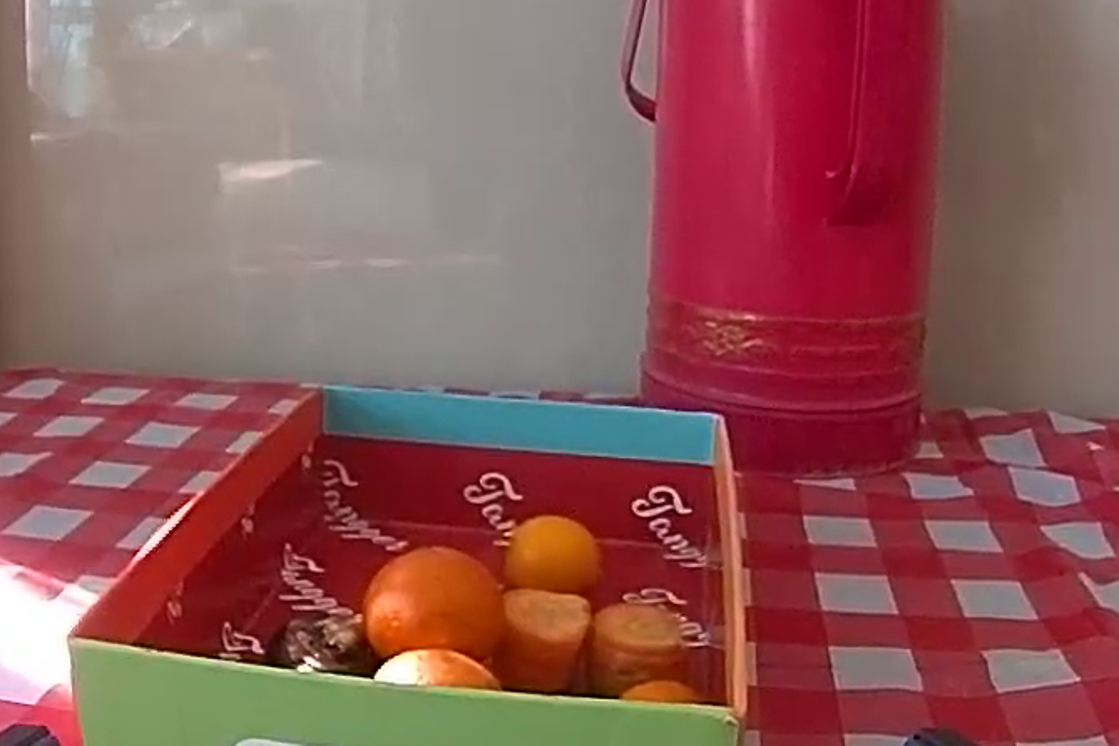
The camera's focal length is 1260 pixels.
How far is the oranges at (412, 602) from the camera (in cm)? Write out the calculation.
Real span ~ 4.2 cm
Endpoints: (362, 599), (504, 609)
Span in the image = sqrt((504 - 362)**2 + (609 - 599)**2) = 142 px
Distance = focal length * real span / span in the image = 1260 * 4.2 / 142 = 37.3 cm
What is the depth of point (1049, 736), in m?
0.36
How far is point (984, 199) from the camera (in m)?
0.70
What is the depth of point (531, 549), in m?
0.45
